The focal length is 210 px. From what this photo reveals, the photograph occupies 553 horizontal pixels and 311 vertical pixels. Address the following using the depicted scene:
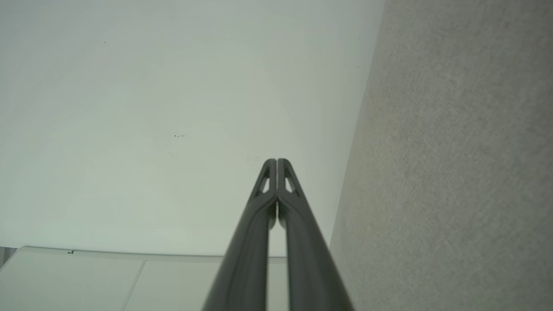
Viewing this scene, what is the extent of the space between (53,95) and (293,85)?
59.1cm

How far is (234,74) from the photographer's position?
459mm

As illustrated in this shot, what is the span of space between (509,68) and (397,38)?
13.9cm

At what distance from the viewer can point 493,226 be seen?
13.2cm

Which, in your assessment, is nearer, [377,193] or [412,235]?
[412,235]

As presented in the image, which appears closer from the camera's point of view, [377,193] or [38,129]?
[377,193]

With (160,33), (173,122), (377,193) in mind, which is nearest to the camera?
(377,193)

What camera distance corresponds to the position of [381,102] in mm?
270

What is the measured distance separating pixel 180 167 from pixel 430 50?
572 millimetres

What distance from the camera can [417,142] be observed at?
201 millimetres

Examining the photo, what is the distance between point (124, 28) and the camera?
16.74 inches

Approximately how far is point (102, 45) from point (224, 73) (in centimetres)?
27.5

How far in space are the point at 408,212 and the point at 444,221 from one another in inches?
1.74

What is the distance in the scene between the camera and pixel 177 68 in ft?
1.495

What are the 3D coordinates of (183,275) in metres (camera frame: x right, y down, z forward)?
(-0.322, 0.418, 0.725)

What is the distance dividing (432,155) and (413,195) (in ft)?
0.148

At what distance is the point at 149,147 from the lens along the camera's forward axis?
1.796 feet

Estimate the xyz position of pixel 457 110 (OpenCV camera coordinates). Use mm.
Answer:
(138, -34, 157)

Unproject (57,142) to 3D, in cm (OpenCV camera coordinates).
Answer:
(-59.9, -3.4, 55.0)

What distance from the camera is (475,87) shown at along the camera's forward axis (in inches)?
5.61

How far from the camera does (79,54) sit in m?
0.449

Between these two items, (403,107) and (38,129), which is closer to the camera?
(403,107)

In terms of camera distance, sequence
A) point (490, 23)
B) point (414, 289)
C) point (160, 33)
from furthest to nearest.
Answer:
point (160, 33) → point (414, 289) → point (490, 23)
